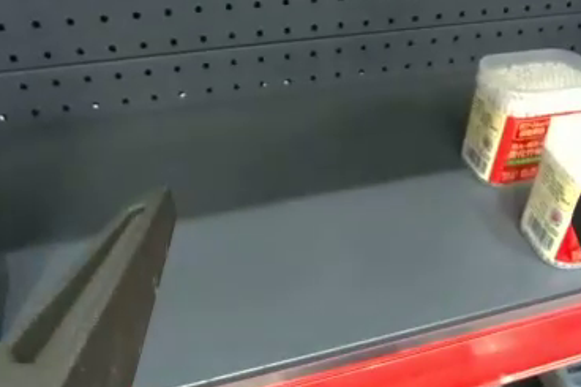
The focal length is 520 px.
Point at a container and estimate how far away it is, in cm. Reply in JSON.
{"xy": [540, 84], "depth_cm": 35.3}
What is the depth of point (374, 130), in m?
0.444
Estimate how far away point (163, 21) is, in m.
0.412
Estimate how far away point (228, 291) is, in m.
0.313
